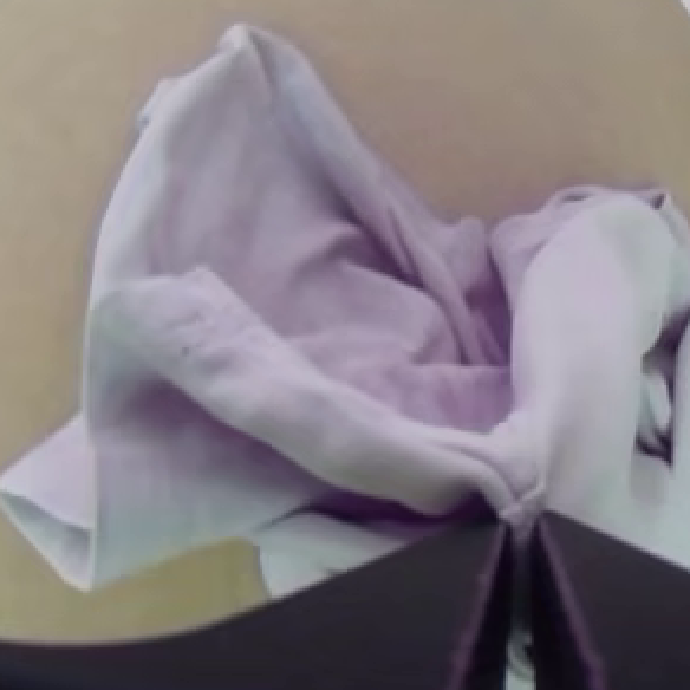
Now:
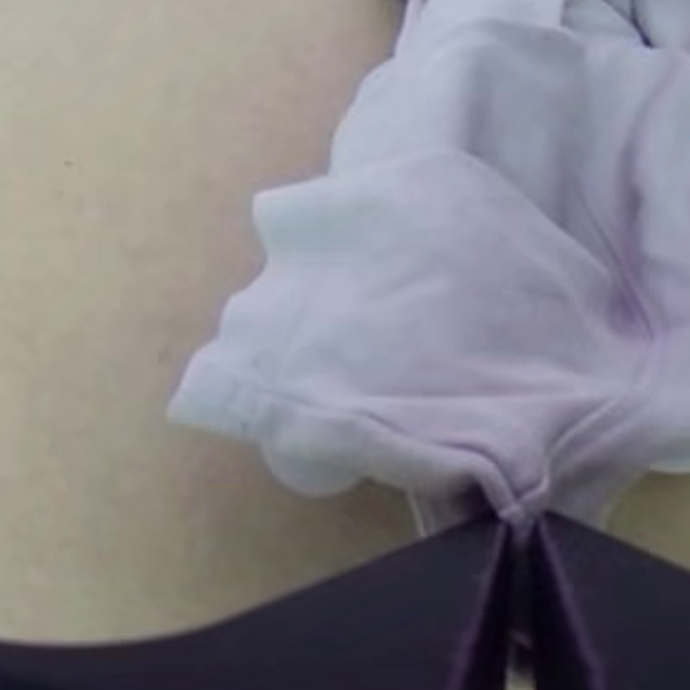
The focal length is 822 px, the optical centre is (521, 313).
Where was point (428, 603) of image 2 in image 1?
on the gripper
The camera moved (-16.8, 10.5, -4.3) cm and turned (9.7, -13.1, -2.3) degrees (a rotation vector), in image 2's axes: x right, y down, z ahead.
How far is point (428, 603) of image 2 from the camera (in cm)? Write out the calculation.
Same point in image 1: it moves with the camera, so can't triangulate
Estimated depth ≈ 6.7 cm
